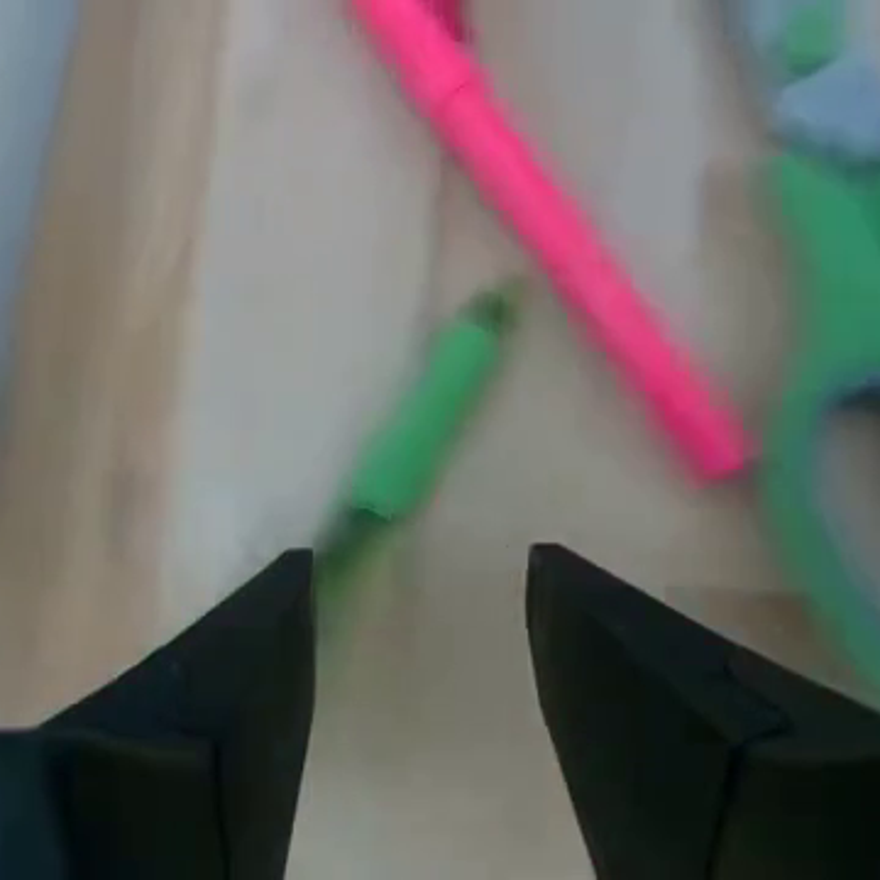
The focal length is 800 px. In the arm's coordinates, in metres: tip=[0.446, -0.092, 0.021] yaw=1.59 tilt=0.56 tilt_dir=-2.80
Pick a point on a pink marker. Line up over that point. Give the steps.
Pink marker: at (436, 69)
Spot straight below the gripper: (446, 588)
Offset right in the image ≈ 0.002 m
Offset up in the image ≈ 0.087 m
Image right, in the arm's axes = (cos(yaw), sin(yaw)) = (cos(1.59), sin(1.59)) = (-0.019, 1.000)
Image up, in the arm's axes = (-sin(yaw), cos(yaw)) = (-1.000, -0.019)
Move = offset right × image right + offset up × image up = 0.002 × (-0.019, 1.000) + 0.087 × (-1.000, -0.019) = (-0.087, 0.000) m
Goal = tip + move = (0.446, -0.092) + (-0.087, 0.000) = (0.359, -0.092) m
Distance to move = √((-0.087)² + 0.000²) = 0.087 m
Lined up before moving (within 0.02 m)? 0.087 ≥ 0.02, so no
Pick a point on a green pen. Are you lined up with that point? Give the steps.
Green pen: at (397, 473)
Spot straight below the gripper: (446, 588)
Offset right in the image ≈ -0.007 m
Offset up in the image ≈ 0.019 m
Image right, in the arm's axes = (cos(yaw), sin(yaw)) = (cos(1.59), sin(1.59)) = (-0.019, 1.000)
Image up, in the arm's axes = (-sin(yaw), cos(yaw)) = (-1.000, -0.019)
Move = offset right × image right + offset up × image up = -0.007 × (-0.019, 1.000) + 0.019 × (-1.000, -0.019) = (-0.019, -0.007) m
Goal = tip + move = (0.446, -0.092) + (-0.019, -0.007) = (0.427, -0.099) m
Distance to move = √((-0.019)² + (-0.007)²) = 0.02025 m
Lined up (within 0.02 m)? 0.02025 ≥ 0.02, so no
